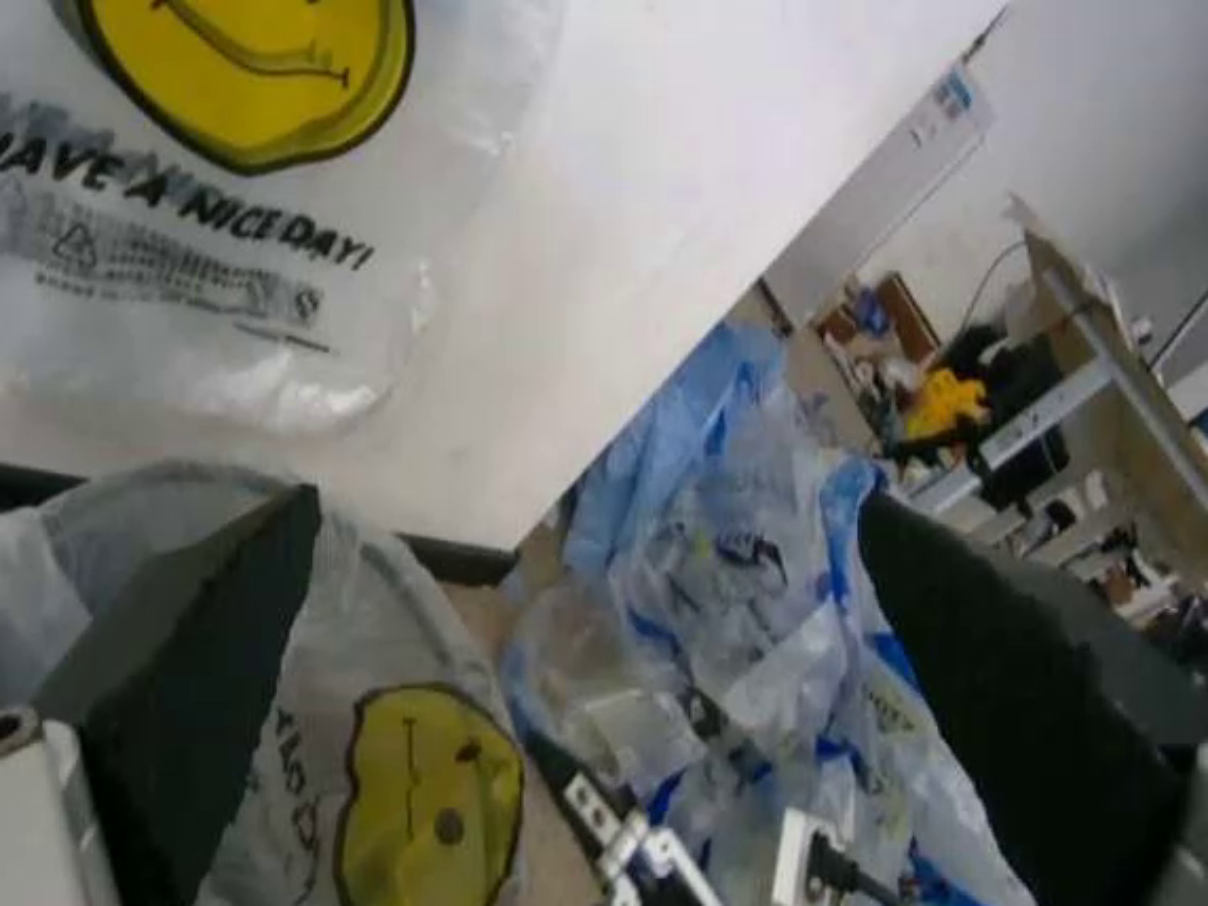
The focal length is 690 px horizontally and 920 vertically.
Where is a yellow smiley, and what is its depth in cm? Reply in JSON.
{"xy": [267, 85], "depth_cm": 32.5}
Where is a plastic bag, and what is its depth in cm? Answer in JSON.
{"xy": [191, 205], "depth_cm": 34.1}
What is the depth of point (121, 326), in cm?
35.9
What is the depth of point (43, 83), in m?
0.276
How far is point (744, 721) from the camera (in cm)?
80.9
